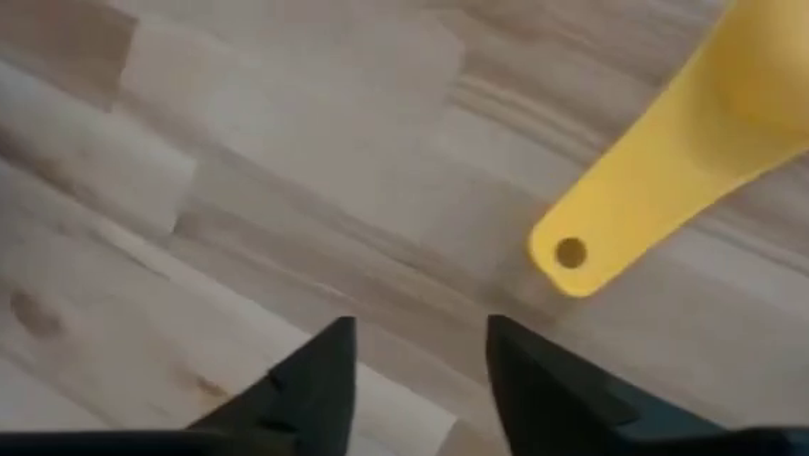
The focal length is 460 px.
(1) How far in front of the end effector tip, along its axis, is the yellow cup located at (714, 128), in centimetres?
Solution: 5.7 cm
(2) Verify: TCP axis passes within 4 cm of the yellow cup located at (714, 128). Write 1 for yes and 0 for no.
Solution: 0
